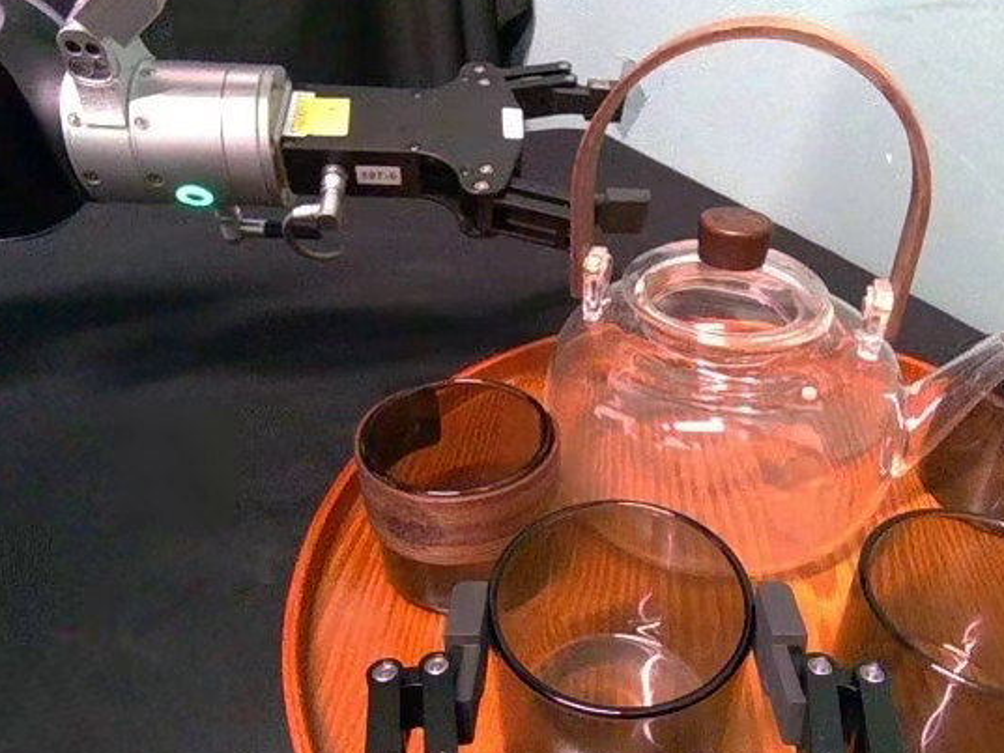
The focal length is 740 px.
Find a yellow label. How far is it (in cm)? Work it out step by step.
Location: (318, 116)
Edges: (290, 113), (350, 120)
Span in the image = sqrt((350 - 290)**2 + (120 - 113)**2) = 60 px
True span ~ 2.5 cm
Depth = focal length * true span / span in the image = 740 * 2.5 / 60 = 30.8 cm
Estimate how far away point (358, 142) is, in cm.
30.8
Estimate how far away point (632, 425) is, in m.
0.263
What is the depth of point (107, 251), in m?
0.547
